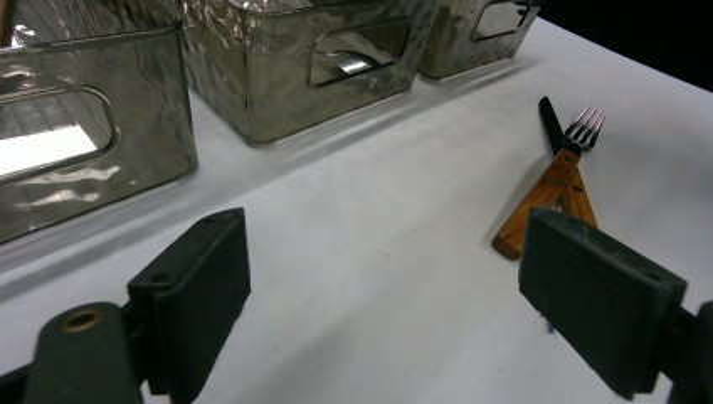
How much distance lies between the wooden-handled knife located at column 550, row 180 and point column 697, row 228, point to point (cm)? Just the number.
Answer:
11.8
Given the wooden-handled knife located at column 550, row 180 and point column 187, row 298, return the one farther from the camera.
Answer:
wooden-handled knife located at column 550, row 180
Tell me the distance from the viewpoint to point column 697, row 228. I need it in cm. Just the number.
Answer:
24.2
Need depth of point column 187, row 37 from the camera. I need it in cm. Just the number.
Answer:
21.1
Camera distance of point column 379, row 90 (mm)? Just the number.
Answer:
260
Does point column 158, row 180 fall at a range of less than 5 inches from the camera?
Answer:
No.
